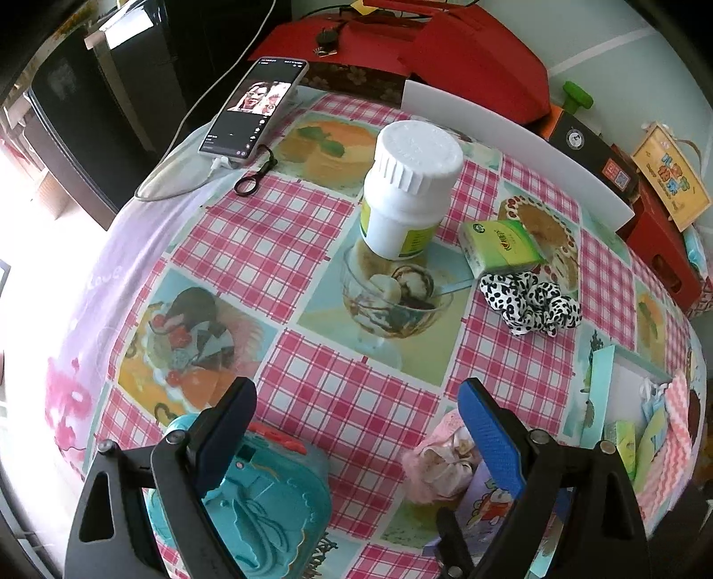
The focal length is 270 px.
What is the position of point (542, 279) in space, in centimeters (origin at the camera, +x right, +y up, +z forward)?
(18.4, 2.6, 22.3)

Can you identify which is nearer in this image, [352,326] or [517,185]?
[352,326]

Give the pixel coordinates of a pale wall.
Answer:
(624, 58)

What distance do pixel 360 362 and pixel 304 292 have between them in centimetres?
6.8

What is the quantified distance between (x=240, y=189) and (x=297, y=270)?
0.371 feet

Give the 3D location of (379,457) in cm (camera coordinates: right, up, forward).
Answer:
(1.7, -10.6, 17.0)

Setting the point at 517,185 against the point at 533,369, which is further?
the point at 517,185

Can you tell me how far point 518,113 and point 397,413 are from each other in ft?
1.301

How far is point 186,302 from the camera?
0.193 metres

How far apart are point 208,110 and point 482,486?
79.1 cm

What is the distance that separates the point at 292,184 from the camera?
24.3 centimetres

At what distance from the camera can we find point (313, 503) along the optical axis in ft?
0.284

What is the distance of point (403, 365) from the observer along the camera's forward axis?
192 mm

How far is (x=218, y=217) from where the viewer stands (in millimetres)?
224

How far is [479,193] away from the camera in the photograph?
9.90 inches

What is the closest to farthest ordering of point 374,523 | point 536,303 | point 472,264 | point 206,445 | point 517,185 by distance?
1. point 206,445
2. point 374,523
3. point 536,303
4. point 472,264
5. point 517,185

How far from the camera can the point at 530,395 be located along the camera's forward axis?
185mm

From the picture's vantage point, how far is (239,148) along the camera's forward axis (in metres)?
0.245
